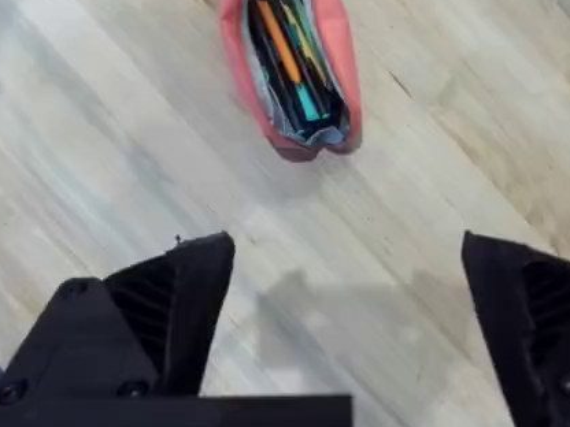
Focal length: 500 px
The distance from the camera to the bag at [287, 65] is 450 mm.
In camera coordinates, the surface at [436, 74] has a depth of 484 mm.
From where the picture was taken, the surface at [403, 249] is about 471 mm away.
The Euclidean distance from the surface at [118, 138] to the bag at [287, 65] measures 175 mm.
